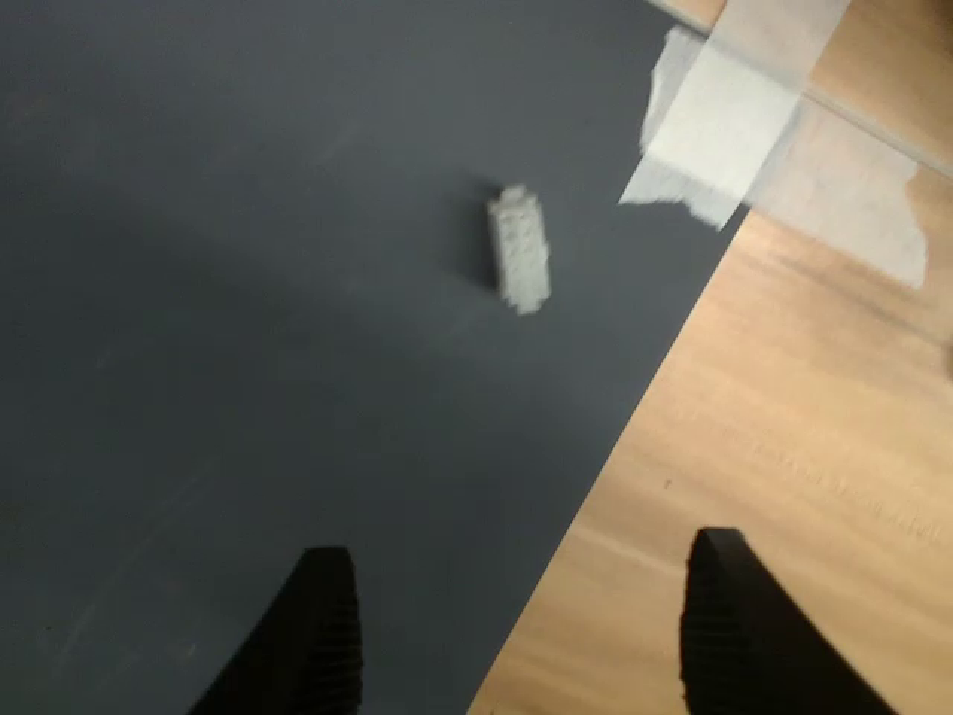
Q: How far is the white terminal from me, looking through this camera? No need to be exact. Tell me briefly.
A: Its depth is about 9 inches.
